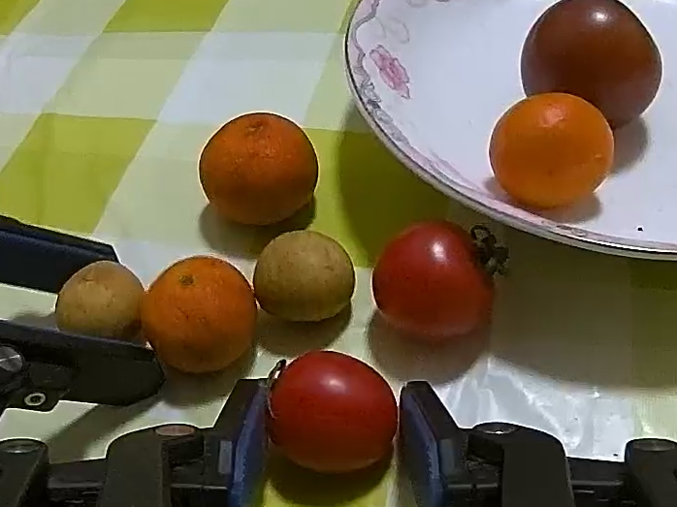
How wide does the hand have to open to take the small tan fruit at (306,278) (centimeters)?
about 2.6 centimeters
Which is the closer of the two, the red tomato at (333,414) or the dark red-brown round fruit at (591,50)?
the red tomato
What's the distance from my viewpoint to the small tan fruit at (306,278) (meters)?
about 0.178 meters
